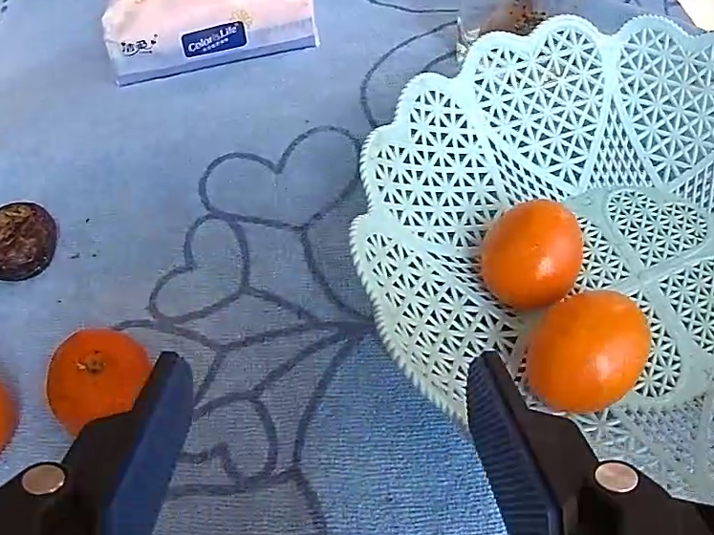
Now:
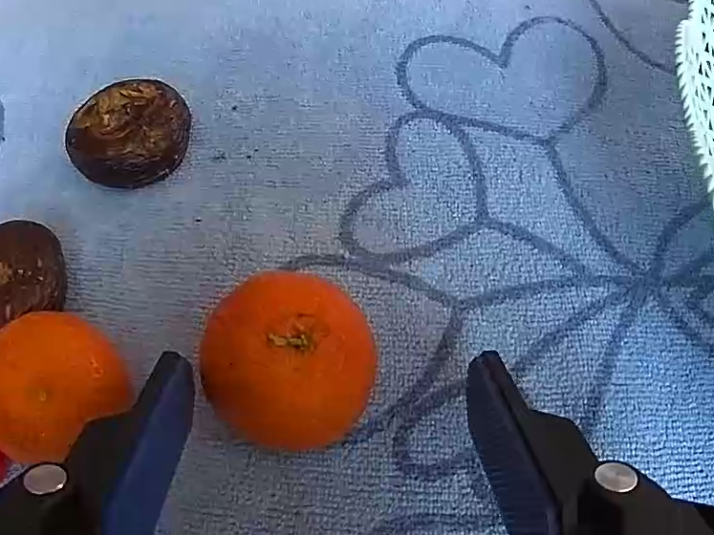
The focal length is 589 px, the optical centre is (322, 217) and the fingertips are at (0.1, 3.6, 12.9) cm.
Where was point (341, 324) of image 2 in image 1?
[124, 356]
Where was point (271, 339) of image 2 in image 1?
[79, 366]
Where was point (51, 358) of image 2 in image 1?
out of view
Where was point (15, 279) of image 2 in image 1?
out of view
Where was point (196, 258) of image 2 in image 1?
[56, 326]
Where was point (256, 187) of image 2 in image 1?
[97, 276]
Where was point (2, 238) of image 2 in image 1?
out of view
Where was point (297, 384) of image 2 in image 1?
[94, 395]
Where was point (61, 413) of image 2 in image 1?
out of view
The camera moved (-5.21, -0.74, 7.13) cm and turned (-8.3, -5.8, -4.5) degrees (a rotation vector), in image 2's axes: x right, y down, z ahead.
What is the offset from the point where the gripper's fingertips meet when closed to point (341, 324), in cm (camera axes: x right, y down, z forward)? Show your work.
In image 1: (124, 356)
Lens distortion: too large to triangulate
Depth by eye ~ 11.8 cm
Right of the camera = (x - centre x) * depth / focal length = (341 - 322) * 11.8 / 589 = 0.4 cm
Down from the camera = (y - centre y) * depth / focal length = (324 - 217) * 11.8 / 589 = 2.1 cm
From the fingertips = (right, down, depth) - fingertips = (0.4, 2.1, 11.8) - (0.1, 3.6, 12.9) = (0.3, -1.5, -1.1) cm
Between the fingers? maybe
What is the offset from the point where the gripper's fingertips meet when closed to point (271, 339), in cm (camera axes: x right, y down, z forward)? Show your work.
In image 1: (79, 366)
Lens distortion: too large to triangulate
Depth by eye ~ 11.2 cm
Right of the camera = (x - centre x) * depth / focal length = (271 - 322) * 11.2 / 589 = -1.0 cm
Down from the camera = (y - centre y) * depth / focal length = (339 - 217) * 11.2 / 589 = 2.3 cm
From the fingertips = (right, down, depth) - fingertips = (-1.0, 2.3, 11.2) - (0.1, 3.6, 12.9) = (-1.1, -1.3, -1.7) cm
Between the fingers? maybe
